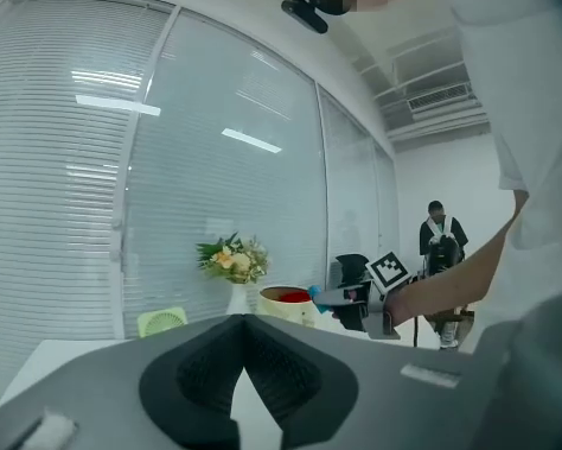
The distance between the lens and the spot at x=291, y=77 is 1004 millimetres.
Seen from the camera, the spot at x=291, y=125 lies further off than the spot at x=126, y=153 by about 541 millimetres.
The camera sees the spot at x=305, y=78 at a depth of 1117 millimetres.
